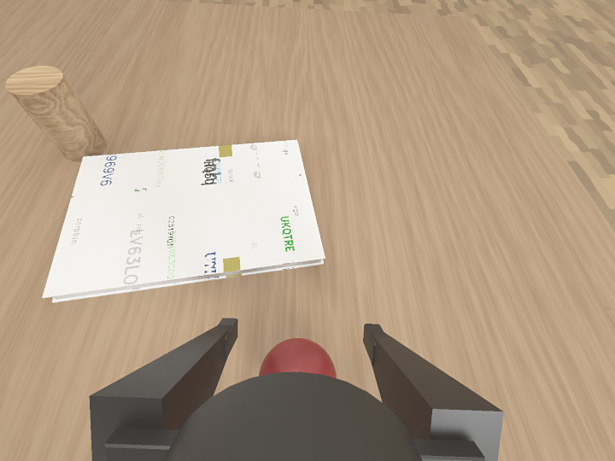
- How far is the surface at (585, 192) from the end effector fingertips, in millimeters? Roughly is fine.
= 281
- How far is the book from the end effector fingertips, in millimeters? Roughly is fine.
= 115
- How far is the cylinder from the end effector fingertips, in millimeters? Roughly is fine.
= 227
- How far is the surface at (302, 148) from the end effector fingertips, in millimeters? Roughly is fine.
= 167
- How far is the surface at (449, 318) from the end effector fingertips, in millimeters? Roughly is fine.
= 102
